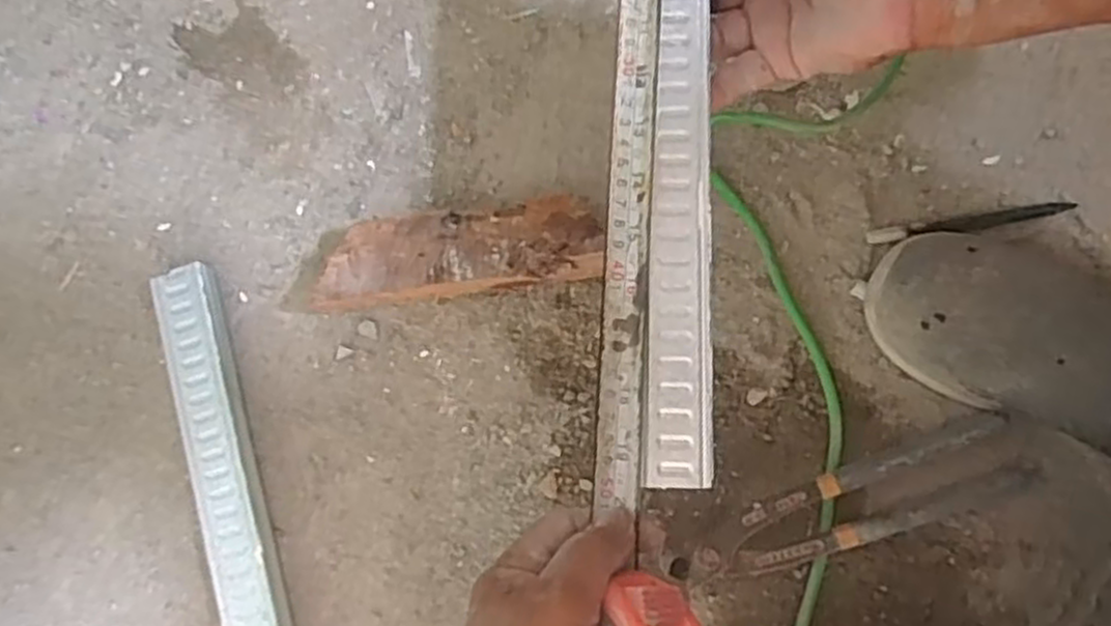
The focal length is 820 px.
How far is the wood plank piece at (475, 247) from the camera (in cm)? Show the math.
Opposite edges: (322, 269), (604, 232)
True size across the view ≈ 18.0 cm
Size in the image = √((604 - 322)² + (269 - 232)²) = 284 px
Depth = focal length × true size / size in the image = 820 × 18.0 / 284 = 52.0 cm
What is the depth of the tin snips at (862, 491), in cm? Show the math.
Opposite edges: (692, 556), (1019, 447)
True size across the view ≈ 20.7 cm
Size in the image = √((1019 - 692)² + (556 - 447)²) = 345 px
Depth = focal length × true size / size in the image = 820 × 20.7 / 345 = 49.2 cm
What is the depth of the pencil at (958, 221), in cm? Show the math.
Opposite edges: (865, 239), (1077, 206)
True size across the view ≈ 13.7 cm
Size in the image = √((1077 - 865)² + (239 - 206)²) = 215 px
Depth = focal length × true size / size in the image = 820 × 13.7 / 215 = 52.3 cm
